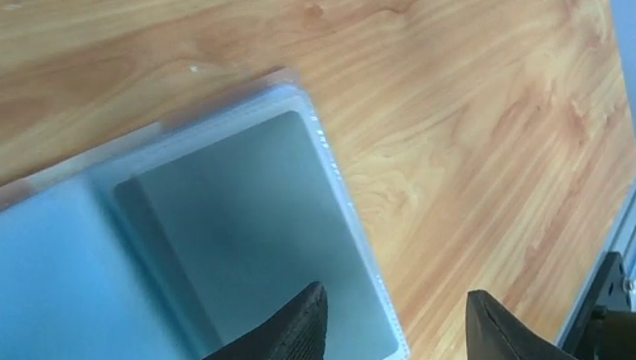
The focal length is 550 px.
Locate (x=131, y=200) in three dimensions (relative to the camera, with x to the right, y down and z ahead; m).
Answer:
(-0.048, 0.006, 0.152)

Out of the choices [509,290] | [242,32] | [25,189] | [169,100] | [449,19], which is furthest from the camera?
[509,290]

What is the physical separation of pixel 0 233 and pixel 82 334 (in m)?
0.030

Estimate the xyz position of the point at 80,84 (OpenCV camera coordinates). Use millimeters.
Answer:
(-63, -25, 160)

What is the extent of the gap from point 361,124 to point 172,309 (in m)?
0.118

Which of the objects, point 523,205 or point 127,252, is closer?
point 127,252

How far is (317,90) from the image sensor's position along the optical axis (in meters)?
0.222

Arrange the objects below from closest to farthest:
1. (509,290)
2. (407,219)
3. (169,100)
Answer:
(169,100)
(407,219)
(509,290)

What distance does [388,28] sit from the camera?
0.257m

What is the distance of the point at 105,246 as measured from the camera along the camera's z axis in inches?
5.79

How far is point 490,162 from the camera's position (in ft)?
1.041

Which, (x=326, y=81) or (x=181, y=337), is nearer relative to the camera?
(x=181, y=337)

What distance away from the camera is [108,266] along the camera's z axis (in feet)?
0.481

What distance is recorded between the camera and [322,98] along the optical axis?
22.4cm

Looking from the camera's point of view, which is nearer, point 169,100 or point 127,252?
point 127,252

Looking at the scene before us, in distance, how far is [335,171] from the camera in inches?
8.76

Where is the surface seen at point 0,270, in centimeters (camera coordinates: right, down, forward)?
(-7.0, 2.1, 13.1)

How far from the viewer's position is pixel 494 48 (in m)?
0.331

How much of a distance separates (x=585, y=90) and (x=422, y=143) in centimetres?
25.4

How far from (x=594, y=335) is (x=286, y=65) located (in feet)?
1.053

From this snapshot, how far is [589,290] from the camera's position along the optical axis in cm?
41.9

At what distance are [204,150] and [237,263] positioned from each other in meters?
0.034
